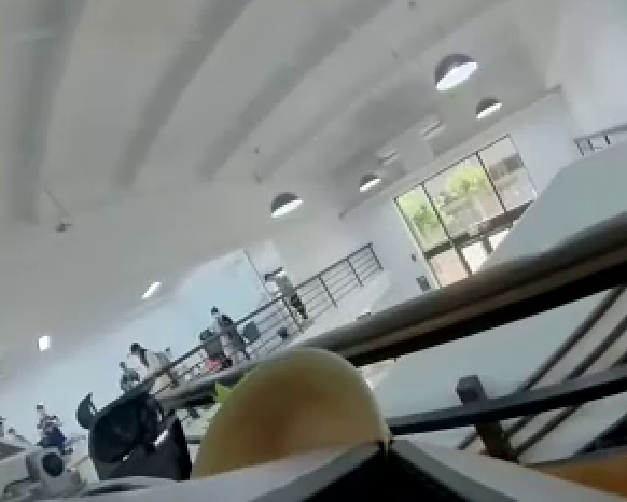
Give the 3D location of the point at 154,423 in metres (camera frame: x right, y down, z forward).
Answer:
(-0.532, 0.532, 0.956)

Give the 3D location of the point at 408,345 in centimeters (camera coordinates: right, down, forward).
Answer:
(15.9, 16.3, 52.9)

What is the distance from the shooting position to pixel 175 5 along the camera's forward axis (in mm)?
2768

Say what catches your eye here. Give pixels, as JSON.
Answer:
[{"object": "bowl", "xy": [272, 401]}]

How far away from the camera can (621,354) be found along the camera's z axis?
1.349m

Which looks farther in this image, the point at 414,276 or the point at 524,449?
the point at 414,276

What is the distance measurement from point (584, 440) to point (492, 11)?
5981mm

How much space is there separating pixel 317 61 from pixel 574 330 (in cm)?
454.1

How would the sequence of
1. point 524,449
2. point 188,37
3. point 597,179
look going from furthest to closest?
point 188,37, point 524,449, point 597,179

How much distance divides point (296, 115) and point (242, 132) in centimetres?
93.0

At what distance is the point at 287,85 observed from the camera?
15.289 feet

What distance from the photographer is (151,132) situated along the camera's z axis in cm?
439.4

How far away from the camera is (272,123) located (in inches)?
213.35

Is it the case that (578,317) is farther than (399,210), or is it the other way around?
(399,210)

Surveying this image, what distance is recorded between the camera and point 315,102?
5.283 meters

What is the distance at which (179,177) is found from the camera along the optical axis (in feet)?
18.788

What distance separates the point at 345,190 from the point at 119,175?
14.536 ft

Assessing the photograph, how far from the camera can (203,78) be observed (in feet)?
12.782
